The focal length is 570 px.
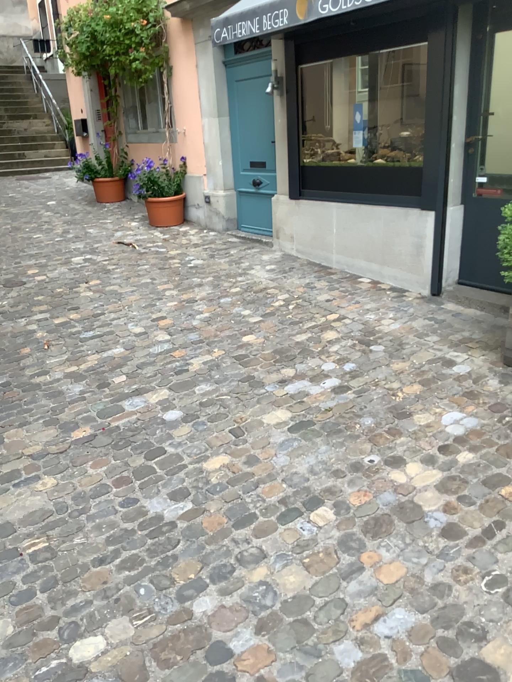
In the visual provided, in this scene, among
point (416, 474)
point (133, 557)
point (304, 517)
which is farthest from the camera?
point (416, 474)

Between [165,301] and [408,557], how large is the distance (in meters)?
3.04

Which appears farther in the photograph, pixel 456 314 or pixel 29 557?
pixel 456 314

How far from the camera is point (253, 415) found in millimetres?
2932

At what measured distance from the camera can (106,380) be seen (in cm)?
336

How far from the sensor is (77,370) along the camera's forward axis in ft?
11.5

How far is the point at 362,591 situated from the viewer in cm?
188

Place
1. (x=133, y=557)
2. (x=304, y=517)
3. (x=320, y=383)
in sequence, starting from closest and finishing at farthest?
(x=133, y=557)
(x=304, y=517)
(x=320, y=383)

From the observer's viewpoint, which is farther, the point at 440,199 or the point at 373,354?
the point at 440,199

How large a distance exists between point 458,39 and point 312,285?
2067mm

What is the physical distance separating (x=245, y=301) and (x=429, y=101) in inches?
78.2

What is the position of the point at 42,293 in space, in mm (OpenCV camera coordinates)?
(-1816, -347, 4844)

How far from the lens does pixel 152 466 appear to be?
2.58m

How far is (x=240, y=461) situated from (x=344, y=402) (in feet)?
2.36

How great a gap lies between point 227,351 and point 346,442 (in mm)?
1216

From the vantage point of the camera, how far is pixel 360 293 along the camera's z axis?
459cm

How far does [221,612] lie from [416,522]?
819mm

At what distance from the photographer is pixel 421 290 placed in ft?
14.5

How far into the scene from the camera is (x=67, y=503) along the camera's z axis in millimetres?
2357

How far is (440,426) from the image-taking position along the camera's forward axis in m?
2.76

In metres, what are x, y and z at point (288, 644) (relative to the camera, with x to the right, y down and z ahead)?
(0.10, 0.94, 1.71)

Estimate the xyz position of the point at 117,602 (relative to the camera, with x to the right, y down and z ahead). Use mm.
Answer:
(-457, 892, 1879)

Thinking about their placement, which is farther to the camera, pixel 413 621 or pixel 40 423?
pixel 40 423
